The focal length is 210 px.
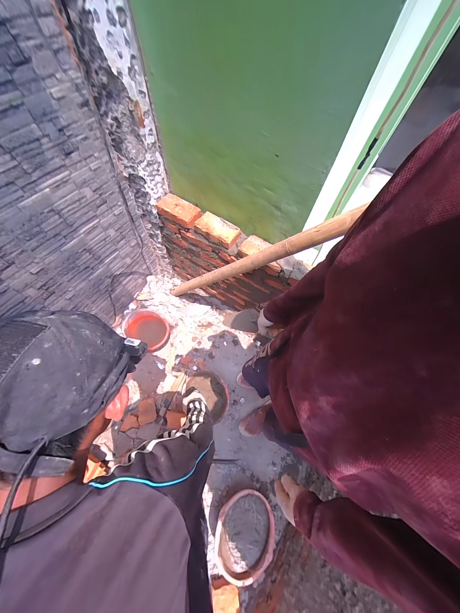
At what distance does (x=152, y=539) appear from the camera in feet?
0.776

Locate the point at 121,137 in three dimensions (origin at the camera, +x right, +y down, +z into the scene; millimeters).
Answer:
(-385, -601, 750)

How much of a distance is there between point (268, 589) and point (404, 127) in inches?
64.09

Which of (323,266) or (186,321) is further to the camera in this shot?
(186,321)

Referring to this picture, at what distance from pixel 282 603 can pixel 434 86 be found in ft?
5.070

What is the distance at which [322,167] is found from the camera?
579mm

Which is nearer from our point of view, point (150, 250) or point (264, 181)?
point (264, 181)

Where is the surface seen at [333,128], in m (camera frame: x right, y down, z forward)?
(0.254, -0.435, 0.514)

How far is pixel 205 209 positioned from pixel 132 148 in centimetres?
34.1

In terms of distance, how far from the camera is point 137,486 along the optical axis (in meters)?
0.261

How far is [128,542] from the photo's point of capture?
0.221 m

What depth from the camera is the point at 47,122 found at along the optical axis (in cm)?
60.1

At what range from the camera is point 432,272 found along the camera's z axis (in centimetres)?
15.0

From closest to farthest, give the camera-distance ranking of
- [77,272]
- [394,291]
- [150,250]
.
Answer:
1. [394,291]
2. [77,272]
3. [150,250]

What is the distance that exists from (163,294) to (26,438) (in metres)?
1.224

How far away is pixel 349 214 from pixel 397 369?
18.16 inches

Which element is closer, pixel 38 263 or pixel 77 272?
pixel 38 263

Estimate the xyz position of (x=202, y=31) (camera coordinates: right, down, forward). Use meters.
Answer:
(-0.049, -0.487, 0.372)

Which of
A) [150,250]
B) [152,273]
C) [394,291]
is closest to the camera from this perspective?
[394,291]

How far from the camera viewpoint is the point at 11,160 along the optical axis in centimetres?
58.7

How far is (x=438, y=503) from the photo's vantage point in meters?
0.144

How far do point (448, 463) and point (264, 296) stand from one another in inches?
35.49

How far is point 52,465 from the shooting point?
0.726 ft
